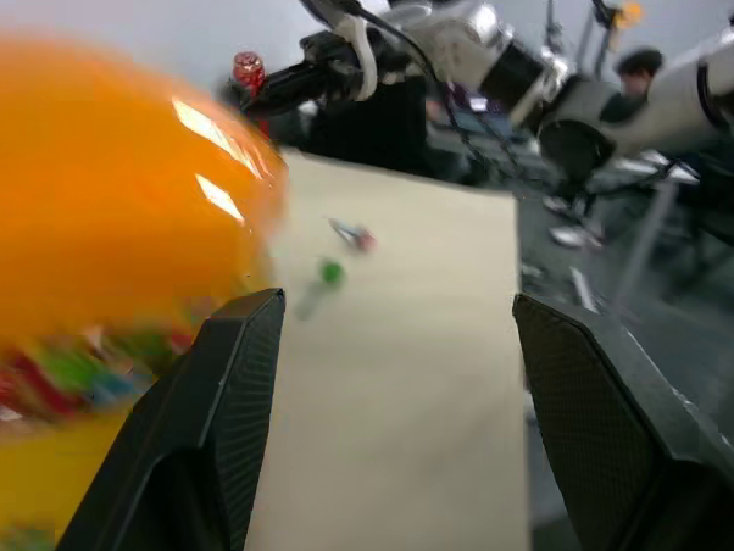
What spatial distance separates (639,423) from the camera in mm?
60

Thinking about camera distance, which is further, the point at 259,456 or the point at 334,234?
the point at 334,234

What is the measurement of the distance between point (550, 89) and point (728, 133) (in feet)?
0.426

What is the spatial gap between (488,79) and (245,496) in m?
0.397

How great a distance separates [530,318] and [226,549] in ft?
0.222

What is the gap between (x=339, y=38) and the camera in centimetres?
38.2

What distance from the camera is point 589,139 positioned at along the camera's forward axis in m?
0.390

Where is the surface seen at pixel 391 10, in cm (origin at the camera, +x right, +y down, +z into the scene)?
(2.0, -22.0, 39.8)

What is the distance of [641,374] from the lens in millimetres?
66

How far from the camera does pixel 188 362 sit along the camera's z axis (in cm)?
6.7

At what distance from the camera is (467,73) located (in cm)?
40.0

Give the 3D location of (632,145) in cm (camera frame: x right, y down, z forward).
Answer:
(20.9, -10.3, 37.7)

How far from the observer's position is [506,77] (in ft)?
1.281

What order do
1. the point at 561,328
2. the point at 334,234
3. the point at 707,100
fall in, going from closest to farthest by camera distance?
the point at 561,328, the point at 707,100, the point at 334,234

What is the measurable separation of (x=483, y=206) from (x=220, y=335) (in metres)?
0.756

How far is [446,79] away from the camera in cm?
41.7

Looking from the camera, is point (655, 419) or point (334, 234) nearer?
point (655, 419)

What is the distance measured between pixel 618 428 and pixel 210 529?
5.6 centimetres

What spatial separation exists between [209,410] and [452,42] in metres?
0.394

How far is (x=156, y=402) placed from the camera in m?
0.062

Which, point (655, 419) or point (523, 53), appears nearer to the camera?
point (655, 419)

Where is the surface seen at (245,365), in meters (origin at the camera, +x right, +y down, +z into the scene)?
(-0.018, 0.014, 0.072)

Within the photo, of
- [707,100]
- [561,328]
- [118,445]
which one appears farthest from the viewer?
[707,100]
